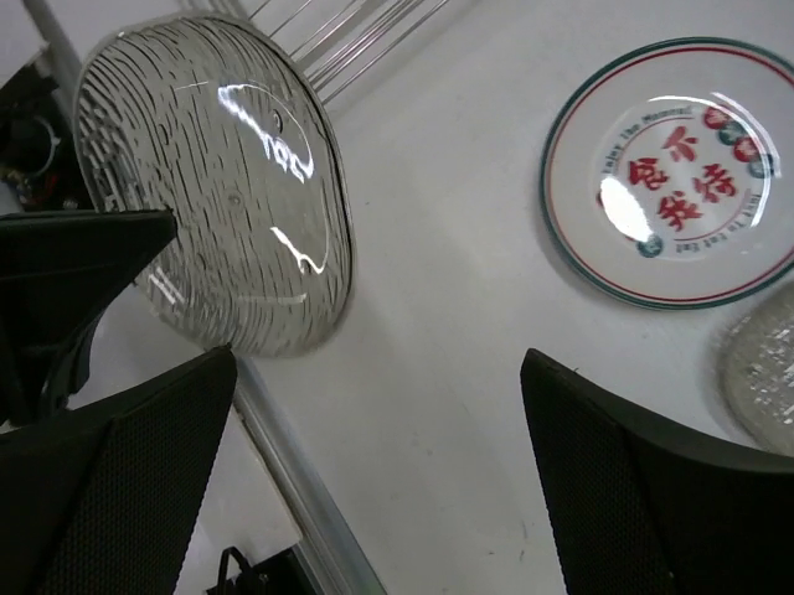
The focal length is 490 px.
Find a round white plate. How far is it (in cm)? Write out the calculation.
Position in the image: (665, 186)
Opposite edges: (667, 41), (667, 308)
Span in pixels = 308 - 41 = 267 px
True span ≈ 19.9 cm
Depth = focal length · true span / span in pixels = 490 · 19.9 / 267 = 36.5 cm
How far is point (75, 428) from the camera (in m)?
0.08
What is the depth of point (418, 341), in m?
0.44
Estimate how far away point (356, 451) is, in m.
0.45
